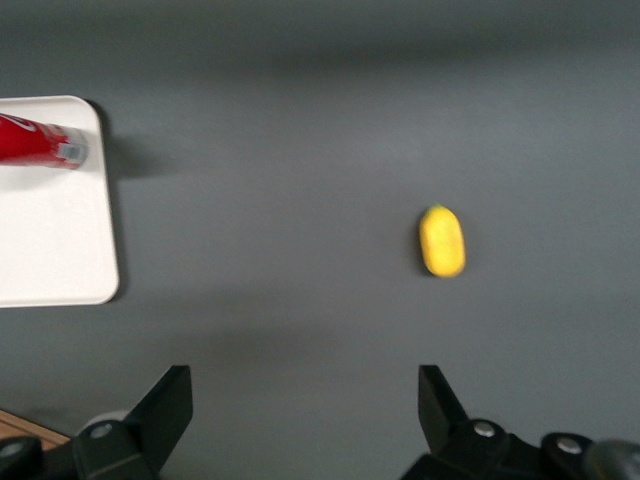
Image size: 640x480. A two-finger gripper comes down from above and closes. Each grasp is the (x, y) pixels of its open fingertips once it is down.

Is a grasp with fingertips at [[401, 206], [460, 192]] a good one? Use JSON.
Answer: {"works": false, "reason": "slips"}

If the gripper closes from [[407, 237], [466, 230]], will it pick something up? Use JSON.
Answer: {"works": true}

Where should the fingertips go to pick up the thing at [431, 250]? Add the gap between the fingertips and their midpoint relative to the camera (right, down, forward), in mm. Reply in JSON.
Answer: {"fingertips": [[411, 246], [464, 234]], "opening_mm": 70, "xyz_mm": [145, 0, 491]}

